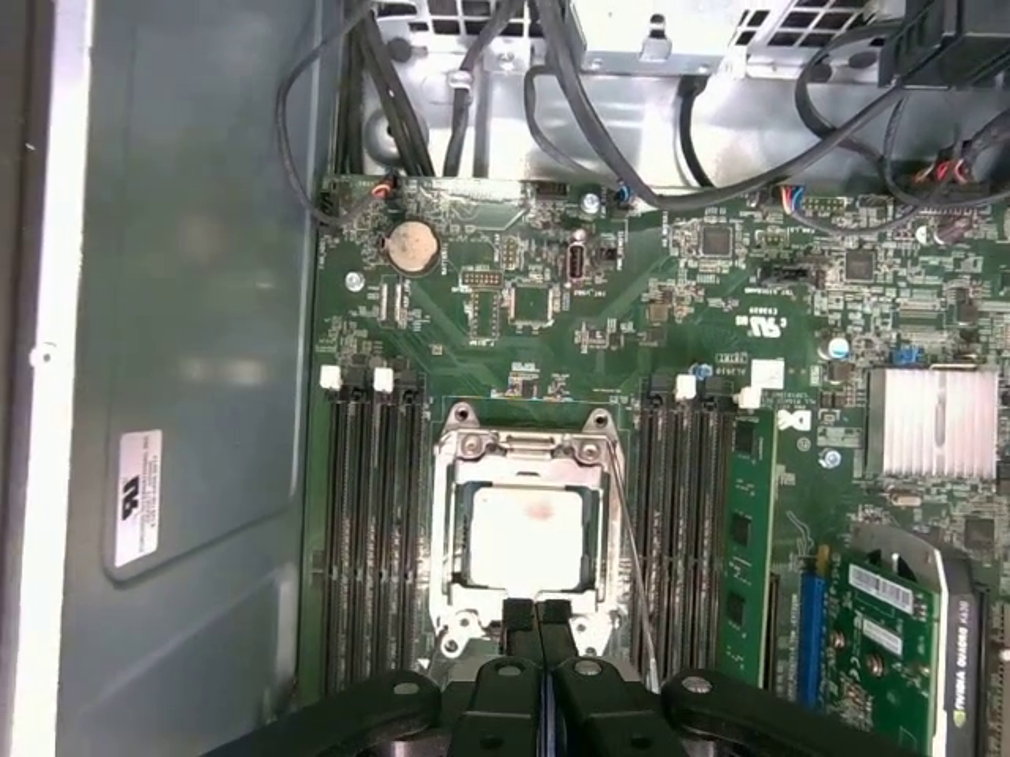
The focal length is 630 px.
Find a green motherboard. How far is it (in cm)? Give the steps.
Pixel: (710, 363)
Opposite edges: (649, 666), (674, 214)
Size in the image = √((674 - 649)² + (666 - 214)²) = 453 px
True size ≈ 18.1 cm
Distance = focal length × true size / size in the image = 630 × 18.1 / 453 = 25.2 cm
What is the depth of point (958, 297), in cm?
25.0
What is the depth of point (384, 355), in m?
0.26
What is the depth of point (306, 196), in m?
0.23
